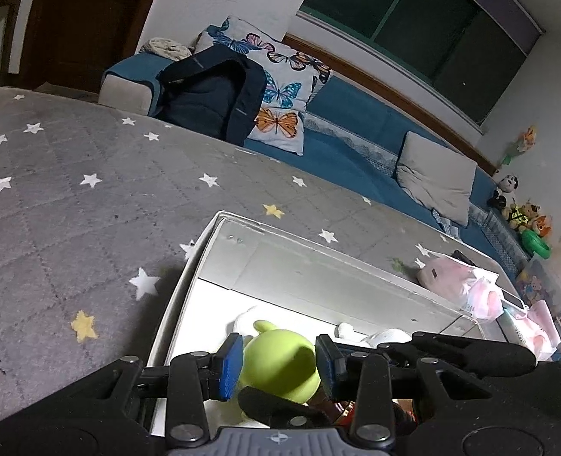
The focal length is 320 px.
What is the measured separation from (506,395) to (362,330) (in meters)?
0.229

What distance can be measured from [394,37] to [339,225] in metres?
2.483

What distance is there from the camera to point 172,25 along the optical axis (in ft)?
4.818

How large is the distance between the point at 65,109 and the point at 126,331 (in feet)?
1.179

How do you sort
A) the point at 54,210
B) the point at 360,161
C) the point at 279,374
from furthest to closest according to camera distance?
the point at 360,161
the point at 54,210
the point at 279,374

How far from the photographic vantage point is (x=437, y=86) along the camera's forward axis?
93.77 inches

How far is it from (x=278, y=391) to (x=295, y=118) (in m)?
1.438

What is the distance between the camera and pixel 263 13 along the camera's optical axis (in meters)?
1.494

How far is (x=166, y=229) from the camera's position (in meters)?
0.280

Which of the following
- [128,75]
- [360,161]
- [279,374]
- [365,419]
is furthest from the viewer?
[360,161]

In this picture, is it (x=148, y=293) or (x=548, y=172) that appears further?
(x=548, y=172)

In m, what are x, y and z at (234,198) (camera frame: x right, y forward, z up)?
(-0.053, 0.366, 0.035)

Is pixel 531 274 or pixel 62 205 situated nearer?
pixel 62 205

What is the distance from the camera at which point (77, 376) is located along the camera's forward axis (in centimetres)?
15.0

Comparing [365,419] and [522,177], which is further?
[522,177]

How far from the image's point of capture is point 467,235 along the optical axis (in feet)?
5.881

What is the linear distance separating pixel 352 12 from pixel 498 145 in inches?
65.98

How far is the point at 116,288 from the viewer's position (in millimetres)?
211

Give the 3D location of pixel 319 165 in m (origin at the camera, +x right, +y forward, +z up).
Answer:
(0.178, 1.443, 0.289)

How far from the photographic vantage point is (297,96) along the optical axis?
144.2 cm

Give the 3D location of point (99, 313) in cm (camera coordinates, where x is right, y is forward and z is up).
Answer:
(-12.5, 19.0, -5.6)

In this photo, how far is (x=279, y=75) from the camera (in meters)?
1.372

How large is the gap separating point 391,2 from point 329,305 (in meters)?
2.659
